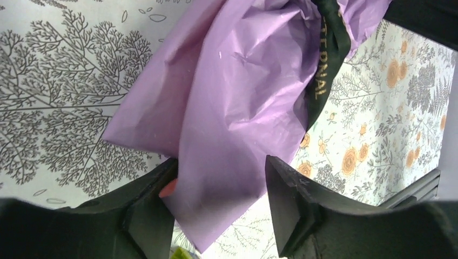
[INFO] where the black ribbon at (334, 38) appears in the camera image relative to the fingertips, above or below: Above.
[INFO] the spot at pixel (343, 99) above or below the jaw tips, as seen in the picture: Above.
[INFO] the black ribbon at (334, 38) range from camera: 6 inches.
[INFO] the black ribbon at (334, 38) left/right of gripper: Right.
